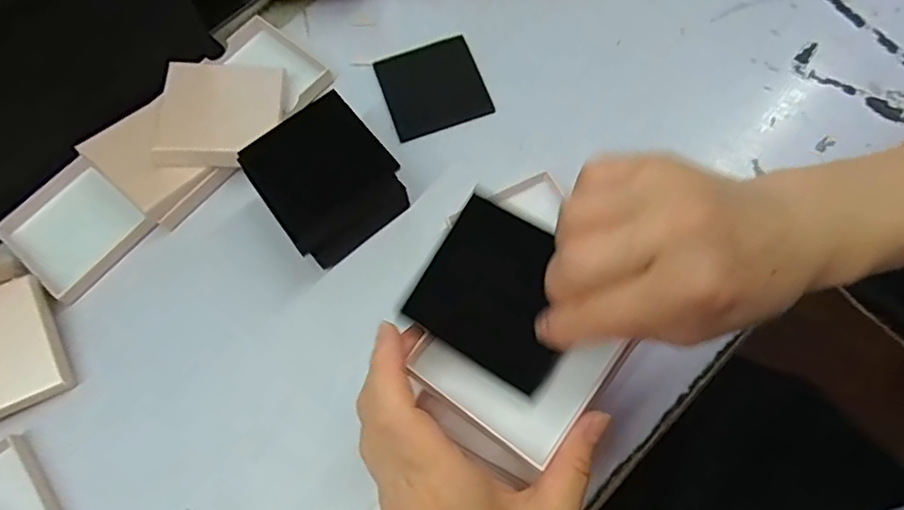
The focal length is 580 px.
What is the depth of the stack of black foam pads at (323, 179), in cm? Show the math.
Opposite edges: (286, 119), (369, 238)
Physical size ≈ 9.1 cm
Apparent size = √((369 − 286)² + (238 − 119)²) = 145 px
Distance from the camera = focal length × physical size / apparent size = 580 × 9.1 / 145 = 36.4 cm
